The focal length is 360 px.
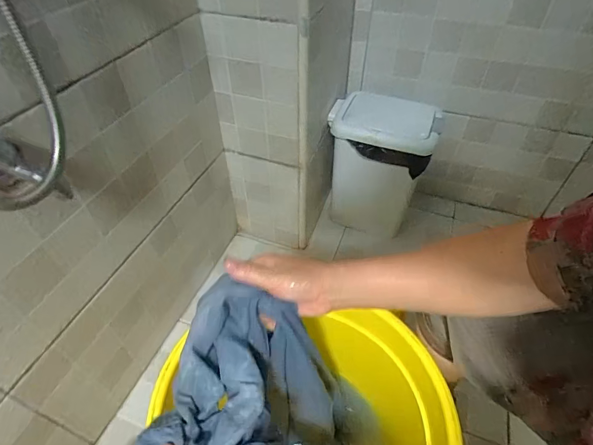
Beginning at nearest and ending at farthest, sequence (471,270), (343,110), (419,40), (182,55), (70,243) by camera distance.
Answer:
(471,270)
(70,243)
(182,55)
(343,110)
(419,40)

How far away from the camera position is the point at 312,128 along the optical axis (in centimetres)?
85.2

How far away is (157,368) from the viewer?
2.599 ft

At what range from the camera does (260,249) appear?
1.053m

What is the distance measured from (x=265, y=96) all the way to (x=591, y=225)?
584 millimetres

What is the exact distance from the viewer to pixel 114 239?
60.6cm

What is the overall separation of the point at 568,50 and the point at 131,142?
0.958 metres

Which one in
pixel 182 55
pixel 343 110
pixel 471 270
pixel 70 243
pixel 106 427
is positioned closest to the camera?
pixel 471 270

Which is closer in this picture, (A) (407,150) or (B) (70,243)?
(B) (70,243)

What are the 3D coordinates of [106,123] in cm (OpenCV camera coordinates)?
(-27.6, -14.4, 52.6)

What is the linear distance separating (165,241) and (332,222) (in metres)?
0.492

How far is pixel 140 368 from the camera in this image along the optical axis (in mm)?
780

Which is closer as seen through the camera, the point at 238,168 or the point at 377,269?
the point at 377,269

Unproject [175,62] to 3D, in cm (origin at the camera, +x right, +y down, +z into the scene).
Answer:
(-21.0, -27.9, 63.1)

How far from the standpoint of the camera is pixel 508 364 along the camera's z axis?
0.401 m

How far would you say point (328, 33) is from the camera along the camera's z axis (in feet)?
3.247

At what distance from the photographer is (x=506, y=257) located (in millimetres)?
343

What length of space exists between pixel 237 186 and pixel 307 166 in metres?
0.210

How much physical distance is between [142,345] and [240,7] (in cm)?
69.9

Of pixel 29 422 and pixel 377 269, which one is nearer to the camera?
pixel 377 269

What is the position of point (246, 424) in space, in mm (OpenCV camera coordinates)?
(-45, 184, 329)

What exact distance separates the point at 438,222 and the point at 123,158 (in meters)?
0.882

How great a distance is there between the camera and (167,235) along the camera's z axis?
727 mm
